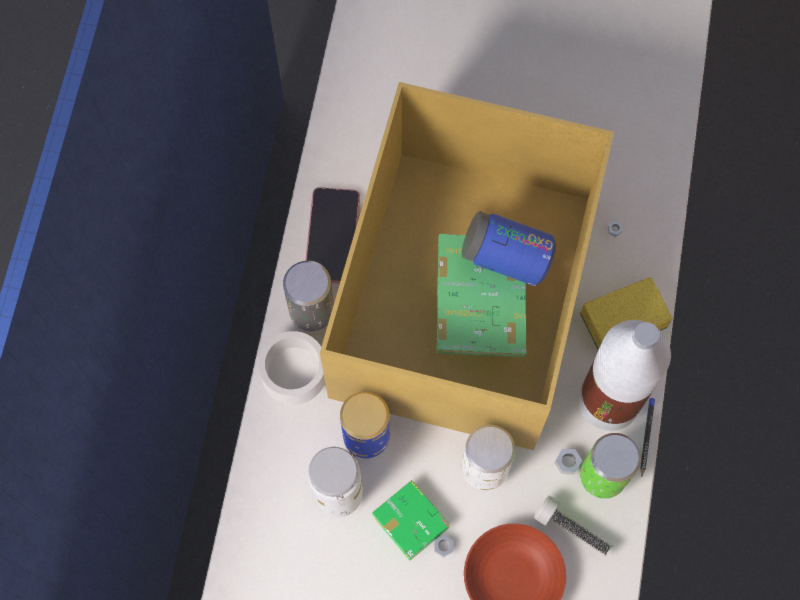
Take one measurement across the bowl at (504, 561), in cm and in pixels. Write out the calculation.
True span ≈ 13.2 cm
Edges: (465, 561), (563, 561)
Span in pixels = 563 − 465 = 98 px
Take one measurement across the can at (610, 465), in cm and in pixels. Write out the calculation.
True span ≈ 6.3 cm
Edges: (590, 452), (630, 479)
Span in pixels = √((630 − 590)² + (479 − 452)²) = 48 px
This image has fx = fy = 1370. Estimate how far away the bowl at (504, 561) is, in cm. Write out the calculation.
Depth = focal length × true span ÷ span in pixels = 1370 × 13.2 ÷ 98 = 184.5 cm
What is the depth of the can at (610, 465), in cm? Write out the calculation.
Depth = focal length × true span ÷ span in pixels = 1370 × 6.3 ÷ 48 = 179.8 cm
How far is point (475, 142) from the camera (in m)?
1.974
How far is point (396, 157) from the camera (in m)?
2.018
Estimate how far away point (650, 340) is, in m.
1.658
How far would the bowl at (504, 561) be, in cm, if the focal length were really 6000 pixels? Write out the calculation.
Depth = focal length × true span ÷ span in pixels = 6000 × 13.2 ÷ 98 = 808.2 cm
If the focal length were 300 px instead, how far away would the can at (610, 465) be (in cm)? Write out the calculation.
Depth = focal length × true span ÷ span in pixels = 300 × 6.3 ÷ 48 = 39.4 cm
